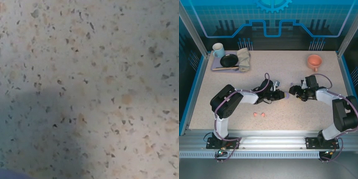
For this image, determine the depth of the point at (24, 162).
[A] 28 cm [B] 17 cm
B
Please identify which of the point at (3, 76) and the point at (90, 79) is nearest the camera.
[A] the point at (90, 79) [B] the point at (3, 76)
A
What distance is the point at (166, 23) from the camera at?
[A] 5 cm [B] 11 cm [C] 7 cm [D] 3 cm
B
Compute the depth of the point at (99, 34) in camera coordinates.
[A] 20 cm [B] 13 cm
B
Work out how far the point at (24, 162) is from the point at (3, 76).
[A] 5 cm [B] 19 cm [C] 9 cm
A
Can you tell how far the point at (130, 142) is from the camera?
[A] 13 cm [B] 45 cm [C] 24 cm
A
